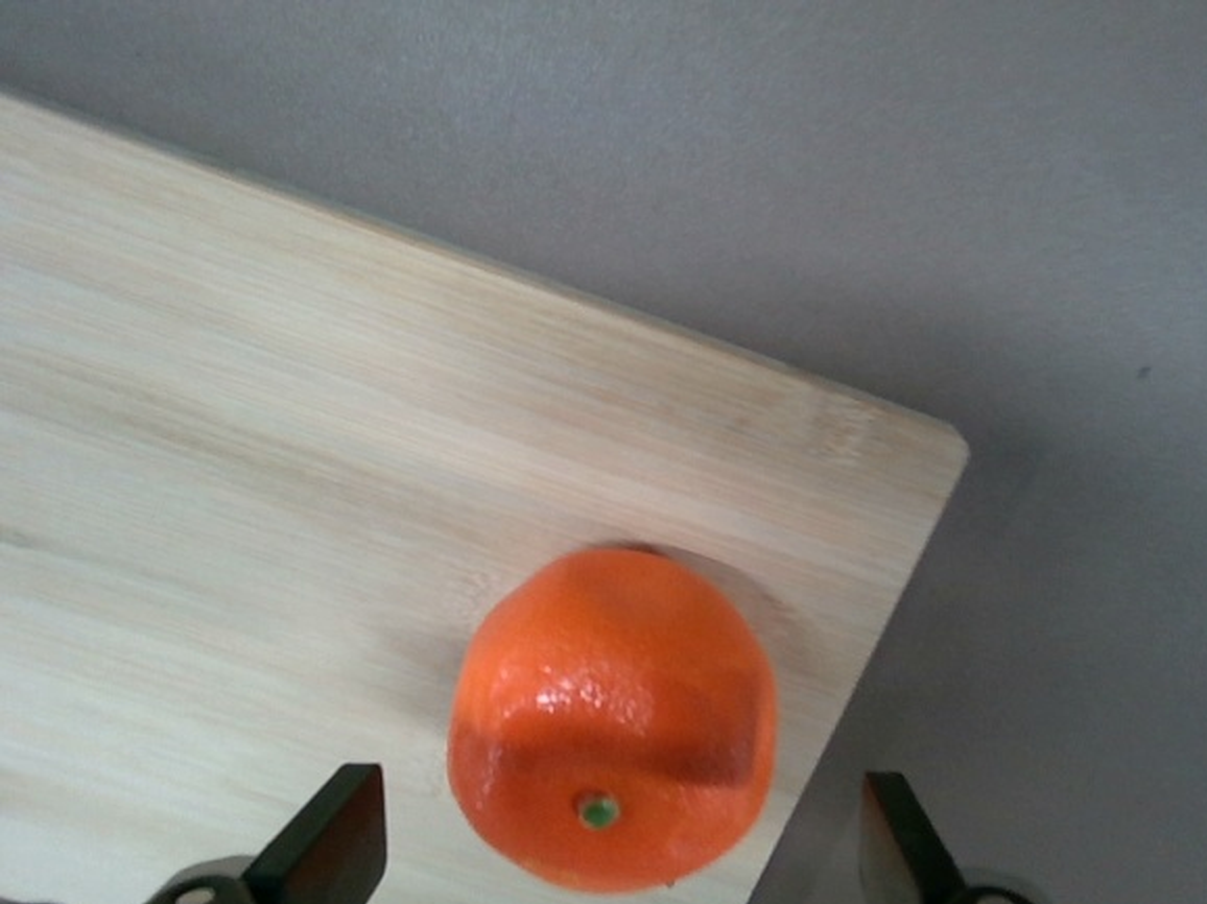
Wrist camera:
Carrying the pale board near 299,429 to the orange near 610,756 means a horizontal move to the right in the frame.
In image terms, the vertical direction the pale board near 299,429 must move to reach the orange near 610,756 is down.
